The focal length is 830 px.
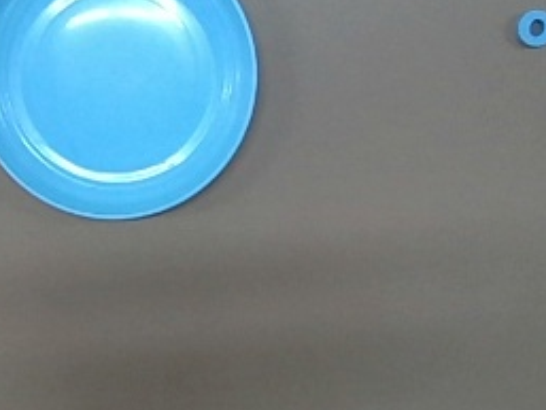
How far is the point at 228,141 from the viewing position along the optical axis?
0.564 m

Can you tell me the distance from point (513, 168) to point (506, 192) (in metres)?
0.017

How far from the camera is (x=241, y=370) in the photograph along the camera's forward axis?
0.611 m

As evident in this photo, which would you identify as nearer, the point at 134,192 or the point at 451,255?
the point at 134,192

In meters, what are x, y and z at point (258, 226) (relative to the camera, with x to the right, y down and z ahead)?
(-0.012, 0.015, 0.595)

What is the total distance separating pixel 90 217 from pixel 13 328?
102mm

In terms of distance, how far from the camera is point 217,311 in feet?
1.976

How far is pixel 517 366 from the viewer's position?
628 millimetres

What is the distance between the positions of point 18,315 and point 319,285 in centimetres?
22.1

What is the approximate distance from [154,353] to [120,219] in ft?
0.336

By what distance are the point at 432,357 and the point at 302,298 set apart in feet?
0.338

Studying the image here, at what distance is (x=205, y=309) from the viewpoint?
601mm

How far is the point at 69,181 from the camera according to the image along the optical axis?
0.566 metres

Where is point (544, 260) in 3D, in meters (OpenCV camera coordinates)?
(0.188, 0.038, 0.617)

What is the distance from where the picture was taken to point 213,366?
1.997 feet

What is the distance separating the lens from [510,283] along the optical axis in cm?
61.8

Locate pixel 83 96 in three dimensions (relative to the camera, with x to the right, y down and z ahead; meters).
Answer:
(-0.133, -0.076, 0.563)

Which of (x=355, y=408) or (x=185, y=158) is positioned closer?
(x=185, y=158)

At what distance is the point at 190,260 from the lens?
0.595 metres

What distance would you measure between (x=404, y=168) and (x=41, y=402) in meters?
0.315
